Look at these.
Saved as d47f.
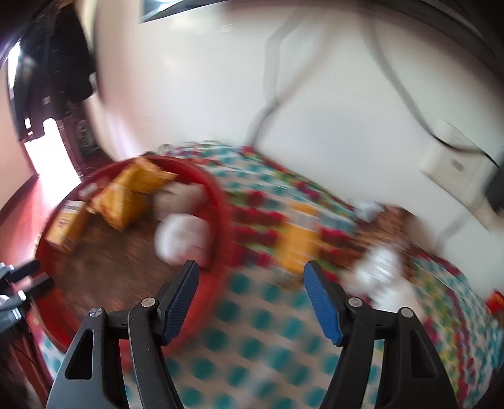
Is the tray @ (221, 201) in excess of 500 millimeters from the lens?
no
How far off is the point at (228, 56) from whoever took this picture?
261 millimeters
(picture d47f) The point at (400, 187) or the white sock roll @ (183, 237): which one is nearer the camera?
the white sock roll @ (183, 237)
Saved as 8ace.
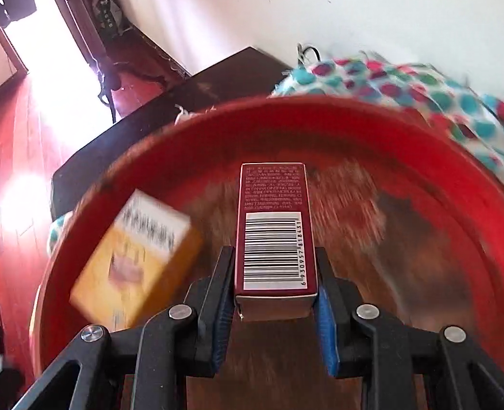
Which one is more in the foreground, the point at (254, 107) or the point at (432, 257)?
the point at (432, 257)
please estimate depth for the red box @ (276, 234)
106 millimeters
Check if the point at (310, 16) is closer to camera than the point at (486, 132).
no
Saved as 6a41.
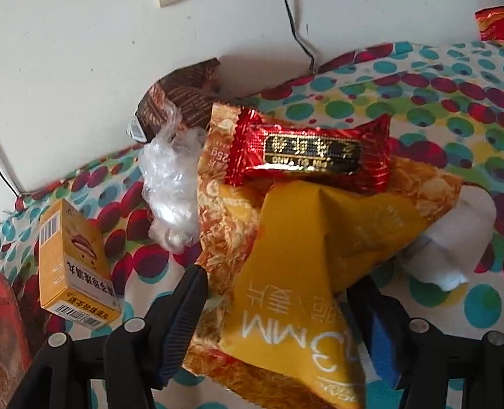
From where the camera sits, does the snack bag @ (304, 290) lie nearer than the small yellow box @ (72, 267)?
yes
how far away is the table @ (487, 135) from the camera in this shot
156 millimeters
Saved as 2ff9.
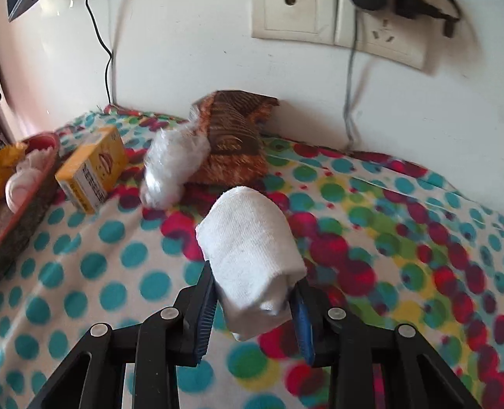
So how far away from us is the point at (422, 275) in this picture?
145 millimeters
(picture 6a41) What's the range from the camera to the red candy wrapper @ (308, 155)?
91 millimeters
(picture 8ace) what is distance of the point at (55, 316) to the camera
155 millimeters
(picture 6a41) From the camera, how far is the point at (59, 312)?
137 millimeters
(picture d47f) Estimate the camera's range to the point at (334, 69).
189 millimeters
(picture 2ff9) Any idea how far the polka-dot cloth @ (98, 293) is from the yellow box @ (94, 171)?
118 millimeters
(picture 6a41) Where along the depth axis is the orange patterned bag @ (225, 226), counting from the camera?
115 millimeters
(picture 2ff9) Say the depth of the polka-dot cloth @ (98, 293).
146 millimeters
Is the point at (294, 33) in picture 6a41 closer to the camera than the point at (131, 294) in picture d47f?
no
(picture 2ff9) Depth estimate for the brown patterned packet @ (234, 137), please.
196 millimeters
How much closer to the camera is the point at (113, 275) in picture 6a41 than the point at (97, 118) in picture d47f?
856 millimeters
